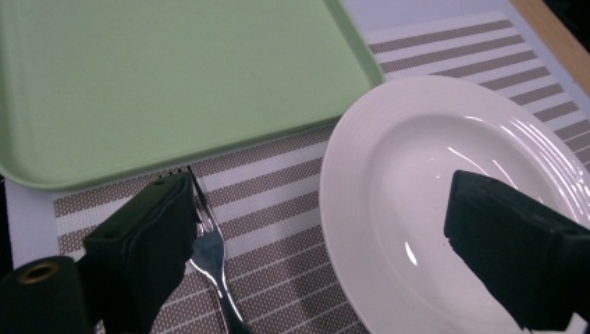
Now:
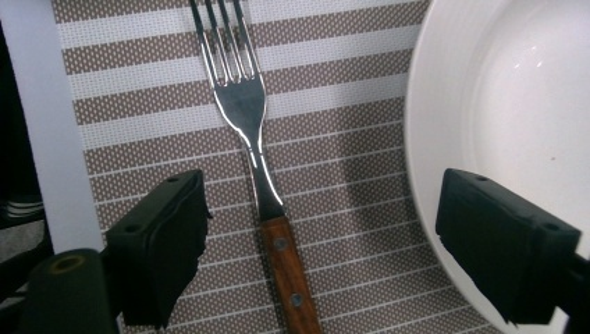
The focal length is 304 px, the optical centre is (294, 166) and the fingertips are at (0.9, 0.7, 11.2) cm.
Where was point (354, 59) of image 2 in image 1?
[285, 202]
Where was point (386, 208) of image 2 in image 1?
[336, 313]
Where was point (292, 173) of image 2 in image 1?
[254, 299]
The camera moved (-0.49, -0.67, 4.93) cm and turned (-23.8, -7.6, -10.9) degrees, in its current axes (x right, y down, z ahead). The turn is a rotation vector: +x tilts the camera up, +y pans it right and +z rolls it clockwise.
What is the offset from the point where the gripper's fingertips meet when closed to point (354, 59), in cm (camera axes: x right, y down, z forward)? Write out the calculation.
Match in image 1: (285, 202)
Lens distortion: small
Without the rotation = (285, 202) rotated by (23.8, 7.6, 10.9) degrees = (332, 75)
Disparity in x = 332 - 354 = -22 px
Pixels from centre = 332 - 294 = 38 px
Depth = (focal length * move right - pixels from centre * move ahead) / disparity = (304 * (-0.49) - 38 * 4.93) / (-22) = (-148.96 - 187.34) / (-22) = -336.3 / (-22) = 15.3 cm
Right of the camera = (x - centre x) * depth / focal length = (354 - 294) * 15.3 / 304 = 3.0 cm
Down from the camera = (y - centre y) * depth / focal length = (59 - 166) * 15.3 / 304 = -5.4 cm
From the fingertips = (right, down, depth) - fingertips = (3.0, -5.4, 15.3) - (0.9, 0.7, 11.2) = (2.1, -6.1, 4.1) cm
Would the fingertips close on that exact spot? no
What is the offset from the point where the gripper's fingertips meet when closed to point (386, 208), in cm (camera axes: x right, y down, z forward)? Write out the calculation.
Match in image 1: (336, 313)
Lens distortion: small
Without the rotation = (336, 313) rotated by (23.8, 7.6, 10.9) degrees = (357, 187)
Disparity in x = 357 - 386 = -29 px
Pixels from centre = 357 - 294 = 63 px
Depth = (focal length * move right - pixels from centre * move ahead) / disparity = (304 * (-0.49) - 63 * 4.93) / (-29) = (-148.96 - 310.59) / (-29) = -459.55 / (-29) = 15.8 cm
Right of the camera = (x - centre x) * depth / focal length = (386 - 294) * 15.8 / 304 = 4.8 cm
Down from the camera = (y - centre y) * depth / focal length = (208 - 166) * 15.8 / 304 = 2.2 cm
From the fingertips = (right, down, depth) - fingertips = (4.8, 2.2, 15.8) - (0.9, 0.7, 11.2) = (3.9, 1.5, 4.6) cm
Would the fingertips close on that exact spot? no
